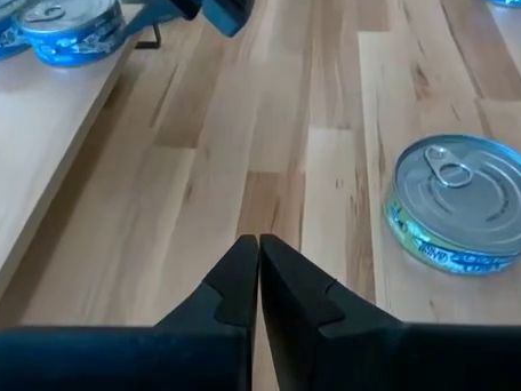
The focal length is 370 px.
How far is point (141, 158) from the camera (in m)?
0.30
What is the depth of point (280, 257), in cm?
8.8
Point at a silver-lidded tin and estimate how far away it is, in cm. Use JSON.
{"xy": [69, 20], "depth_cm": 29.3}
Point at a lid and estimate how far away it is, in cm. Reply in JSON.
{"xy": [472, 190], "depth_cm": 21.7}
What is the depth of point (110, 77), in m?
0.30
